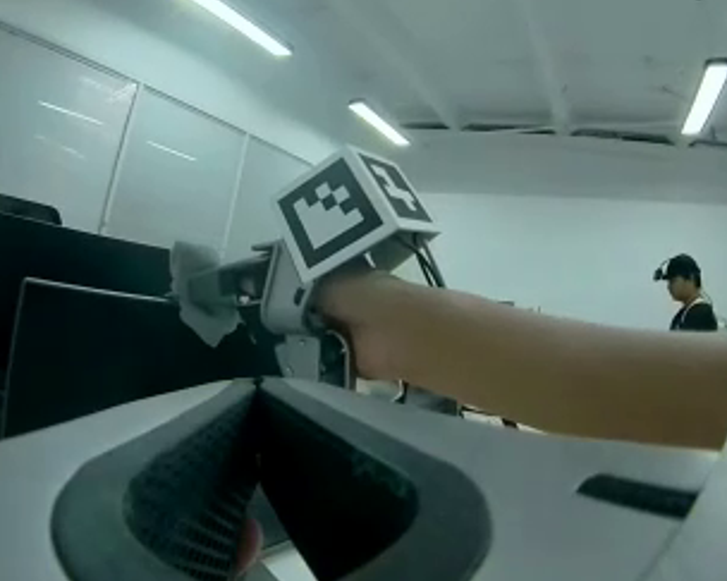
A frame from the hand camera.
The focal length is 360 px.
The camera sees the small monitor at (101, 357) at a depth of 0.235 metres.
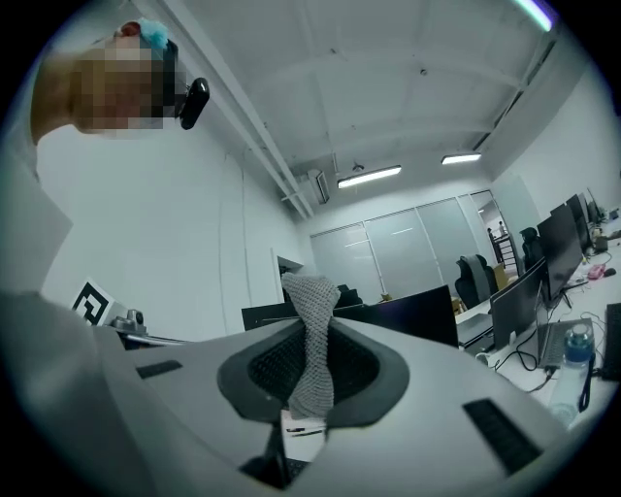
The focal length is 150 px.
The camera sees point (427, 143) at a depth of 2.473 metres.
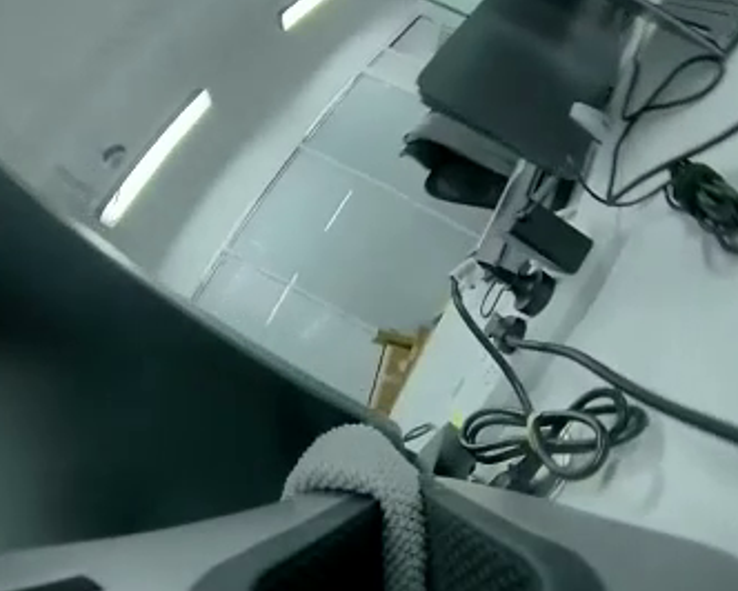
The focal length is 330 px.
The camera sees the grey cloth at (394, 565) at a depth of 0.080 metres.
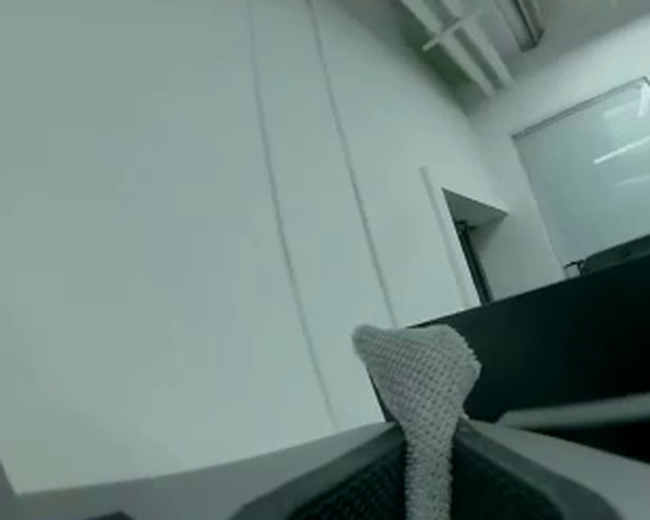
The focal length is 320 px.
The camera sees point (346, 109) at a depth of 1.202 metres.
